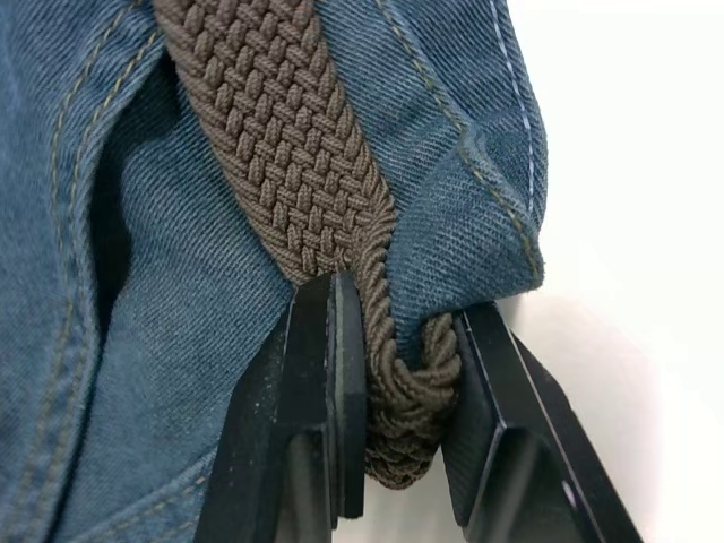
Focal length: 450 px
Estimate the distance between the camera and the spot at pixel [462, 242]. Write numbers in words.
three inches
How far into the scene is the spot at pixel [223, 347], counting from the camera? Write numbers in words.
four inches
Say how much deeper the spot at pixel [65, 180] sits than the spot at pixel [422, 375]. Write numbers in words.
one inch
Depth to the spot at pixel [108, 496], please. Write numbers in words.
four inches
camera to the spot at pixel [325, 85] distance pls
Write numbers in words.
three inches
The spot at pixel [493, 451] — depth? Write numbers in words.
two inches
